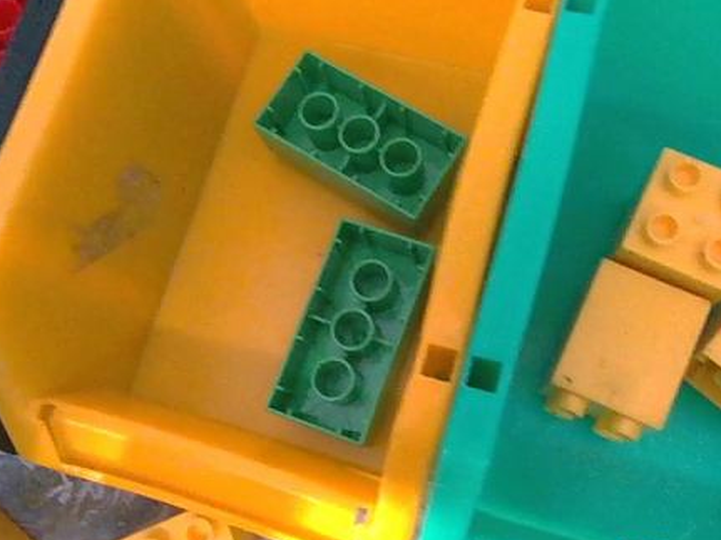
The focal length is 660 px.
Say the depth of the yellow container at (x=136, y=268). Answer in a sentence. The camera sees the yellow container at (x=136, y=268) at a depth of 208 mm.
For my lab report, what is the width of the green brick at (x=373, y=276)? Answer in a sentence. The green brick at (x=373, y=276) has a width of 31 mm.
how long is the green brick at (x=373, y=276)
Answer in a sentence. The actual length of the green brick at (x=373, y=276) is close to 64 mm.
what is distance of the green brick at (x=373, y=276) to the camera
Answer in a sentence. The green brick at (x=373, y=276) sits 204 mm from the camera.
